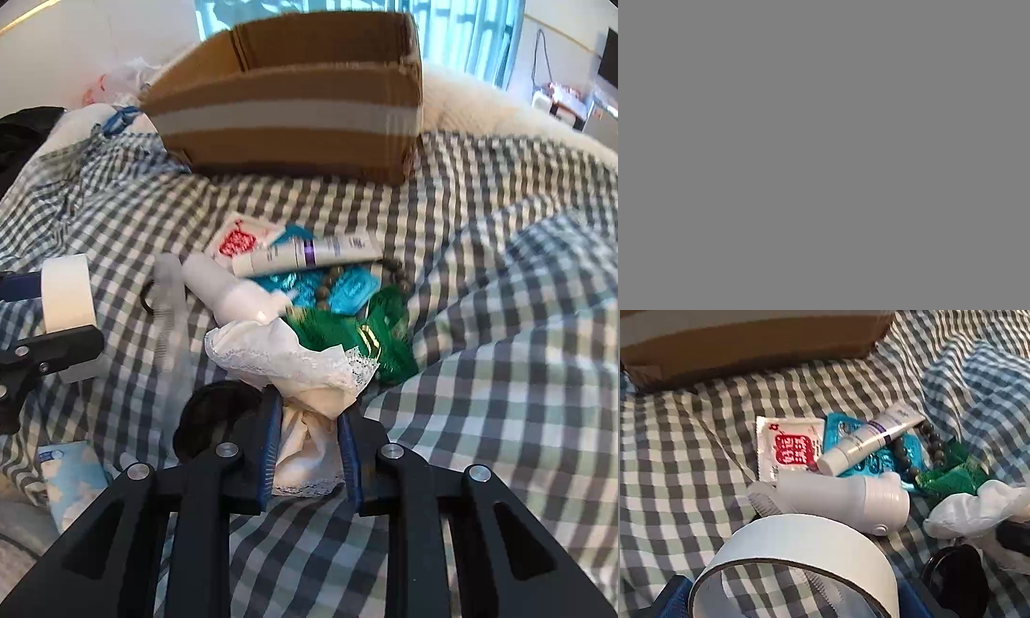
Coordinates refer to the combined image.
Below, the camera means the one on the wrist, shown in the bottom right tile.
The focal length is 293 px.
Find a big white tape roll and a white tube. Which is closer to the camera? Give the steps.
Big white tape roll: pixel (802, 599), depth ≈ 16.9 cm
White tube: pixel (868, 444), depth ≈ 22.0 cm
Depths: 16.9 < 22.0
Closer: big white tape roll
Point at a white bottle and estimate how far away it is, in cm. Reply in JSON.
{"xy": [845, 498], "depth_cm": 19.3}
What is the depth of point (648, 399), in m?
0.226
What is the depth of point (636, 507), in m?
0.149
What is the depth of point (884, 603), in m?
0.085
